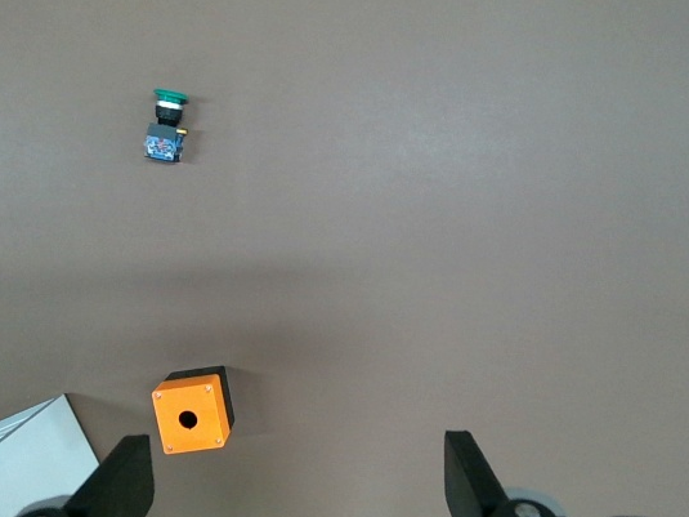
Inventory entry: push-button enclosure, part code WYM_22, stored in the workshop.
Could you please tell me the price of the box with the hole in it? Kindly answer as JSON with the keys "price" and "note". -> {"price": null, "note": "The price can't be told from the photo."}
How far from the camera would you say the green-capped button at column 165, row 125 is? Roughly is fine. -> About 0.56 m.
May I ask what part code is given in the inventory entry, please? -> WYM_22
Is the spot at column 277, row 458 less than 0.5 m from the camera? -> no
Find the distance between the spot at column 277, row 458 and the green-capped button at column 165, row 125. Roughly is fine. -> The distance is about 0.43 m.
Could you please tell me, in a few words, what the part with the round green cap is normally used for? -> Pressing to operate a circuit
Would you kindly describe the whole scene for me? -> A plain greyish-beige surface holds an orange and black box with a round hole in its face, and, further up, a small push-button part with a green cap and a blue lower section. A pale, white-looking object sits in the lower left corner. Two dark gripper fingers reach in from the bottom edge.
